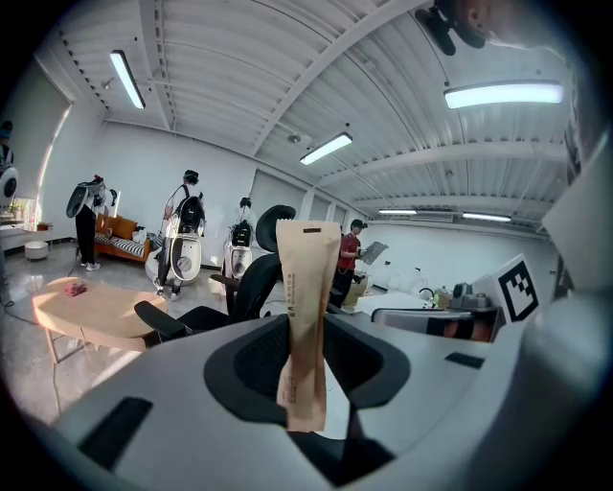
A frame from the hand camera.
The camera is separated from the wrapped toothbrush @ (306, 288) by 0.11 m.
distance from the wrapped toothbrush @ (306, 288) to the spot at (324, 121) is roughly 2.51 m
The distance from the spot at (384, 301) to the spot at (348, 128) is 2.52 m.
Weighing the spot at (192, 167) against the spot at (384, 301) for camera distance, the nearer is the spot at (384, 301).
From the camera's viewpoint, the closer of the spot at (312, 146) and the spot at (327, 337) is the spot at (327, 337).
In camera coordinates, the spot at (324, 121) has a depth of 1.76 m.
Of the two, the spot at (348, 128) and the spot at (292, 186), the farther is the spot at (292, 186).
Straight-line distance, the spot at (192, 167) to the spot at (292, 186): 2.46 m.
